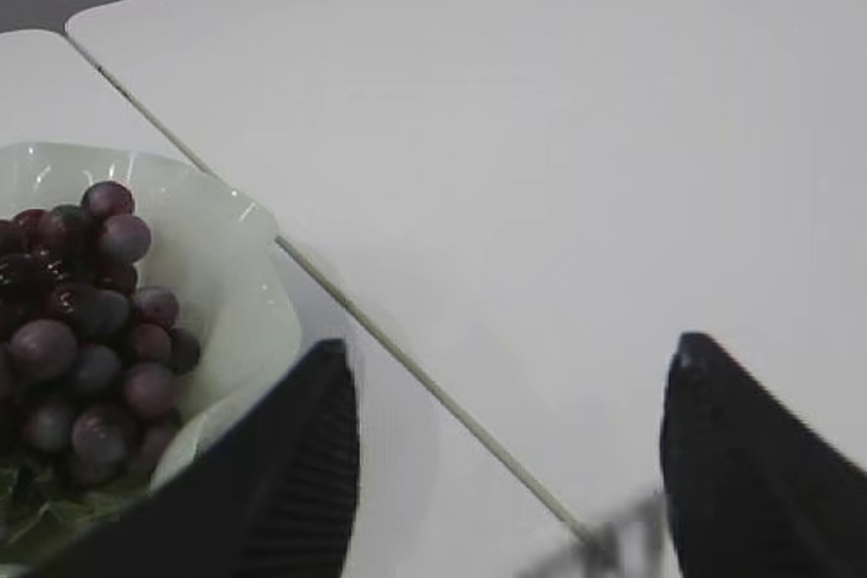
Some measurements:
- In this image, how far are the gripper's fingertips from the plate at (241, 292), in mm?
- ~224 mm
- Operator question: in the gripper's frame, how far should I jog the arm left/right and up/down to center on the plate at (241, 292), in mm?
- left by 96 mm, down by 98 mm
